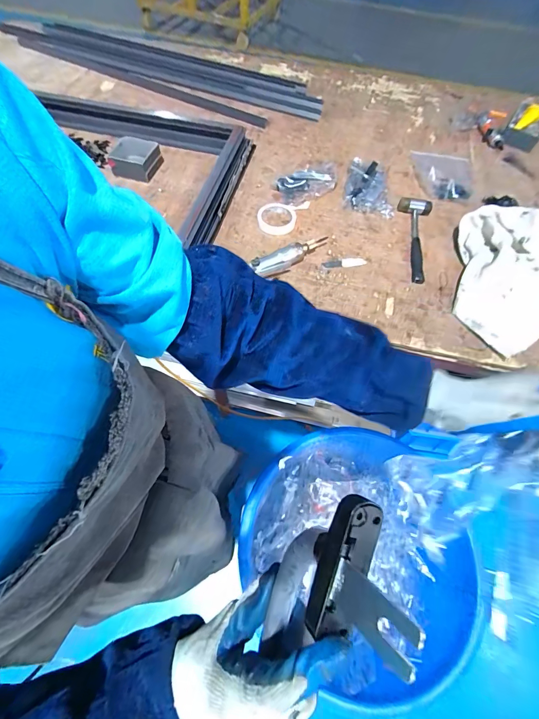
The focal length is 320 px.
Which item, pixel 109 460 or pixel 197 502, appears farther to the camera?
pixel 197 502

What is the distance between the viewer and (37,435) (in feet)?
0.55

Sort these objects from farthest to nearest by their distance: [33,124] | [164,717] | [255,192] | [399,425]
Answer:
[255,192], [399,425], [164,717], [33,124]

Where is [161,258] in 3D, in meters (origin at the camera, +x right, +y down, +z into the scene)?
(-0.075, -0.069, 0.217)

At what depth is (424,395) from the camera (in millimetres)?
274

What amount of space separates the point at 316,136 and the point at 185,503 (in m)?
1.10

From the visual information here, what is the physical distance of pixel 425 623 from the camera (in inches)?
25.75

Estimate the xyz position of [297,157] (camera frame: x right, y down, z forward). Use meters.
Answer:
(0.083, -0.600, 0.934)

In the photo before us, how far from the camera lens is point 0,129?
14.5 cm

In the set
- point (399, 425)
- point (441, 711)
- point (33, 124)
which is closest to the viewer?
point (33, 124)

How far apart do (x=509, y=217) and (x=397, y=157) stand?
0.41m

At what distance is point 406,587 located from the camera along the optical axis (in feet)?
2.36

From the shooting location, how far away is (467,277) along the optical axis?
70.5 cm

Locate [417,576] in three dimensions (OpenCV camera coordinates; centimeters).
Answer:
(34.0, 49.7, 72.1)

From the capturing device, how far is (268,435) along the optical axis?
1308 millimetres

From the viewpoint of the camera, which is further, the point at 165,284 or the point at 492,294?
the point at 492,294

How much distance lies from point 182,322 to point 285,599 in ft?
0.72

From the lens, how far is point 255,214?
0.81 meters

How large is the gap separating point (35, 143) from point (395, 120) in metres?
1.29

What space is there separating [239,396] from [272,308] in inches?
38.04

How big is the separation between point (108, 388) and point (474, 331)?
696 mm

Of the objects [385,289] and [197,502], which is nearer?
[197,502]

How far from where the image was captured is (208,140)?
2.944 ft
